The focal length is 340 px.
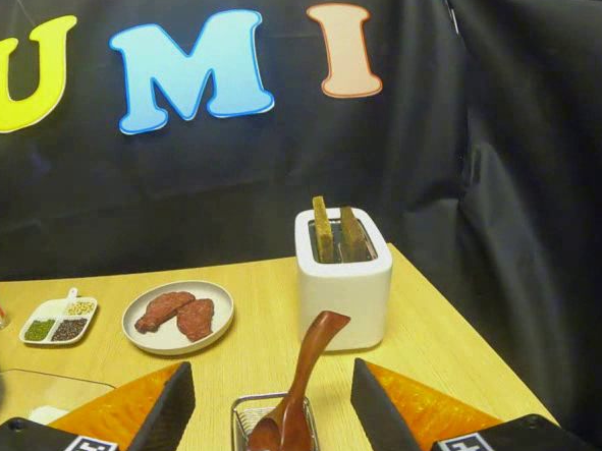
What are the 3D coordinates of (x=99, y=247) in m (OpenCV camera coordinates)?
(-0.499, 0.061, 0.699)

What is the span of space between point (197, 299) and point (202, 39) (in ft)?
2.10

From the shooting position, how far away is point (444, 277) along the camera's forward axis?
0.88 m

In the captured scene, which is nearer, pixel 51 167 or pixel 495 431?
pixel 495 431

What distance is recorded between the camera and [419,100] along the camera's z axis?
2.620 ft

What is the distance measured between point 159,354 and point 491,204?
33.43 inches

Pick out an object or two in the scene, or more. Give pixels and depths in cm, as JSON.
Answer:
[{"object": "spoon", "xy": [291, 404], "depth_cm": 25.1}]

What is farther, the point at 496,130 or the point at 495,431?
the point at 496,130

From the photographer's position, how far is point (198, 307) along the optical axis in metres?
0.53

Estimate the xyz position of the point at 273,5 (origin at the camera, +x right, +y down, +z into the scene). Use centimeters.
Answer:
(-5.0, -60.9, 61.9)

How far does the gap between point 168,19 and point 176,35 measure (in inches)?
2.16

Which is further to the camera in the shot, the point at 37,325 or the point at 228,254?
the point at 228,254

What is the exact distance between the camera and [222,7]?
0.59 m

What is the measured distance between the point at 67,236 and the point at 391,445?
845mm

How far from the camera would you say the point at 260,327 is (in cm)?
50.2

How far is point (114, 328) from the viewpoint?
49.1 cm

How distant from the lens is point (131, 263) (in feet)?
2.41

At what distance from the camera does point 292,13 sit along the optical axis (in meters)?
0.64
